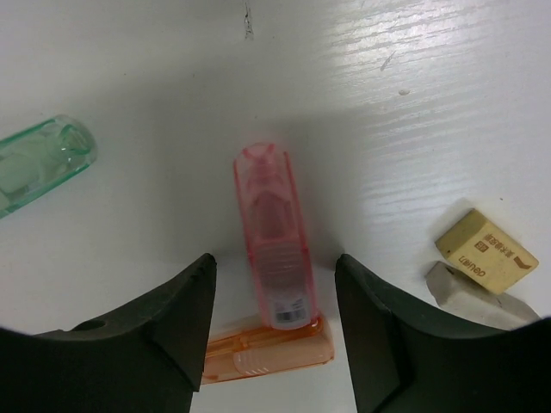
<question>check: width of the tan block near (475, 245) < 0.01 metres? True or false?</question>
<answer>false</answer>
<question>What is the depth value of the tan block near (475, 245)?</question>
<answer>Estimated at 0.127 metres.</answer>
<question>Can u tell how long the tan block near (475, 245) is</question>
<answer>Roughly 0.034 metres.</answer>
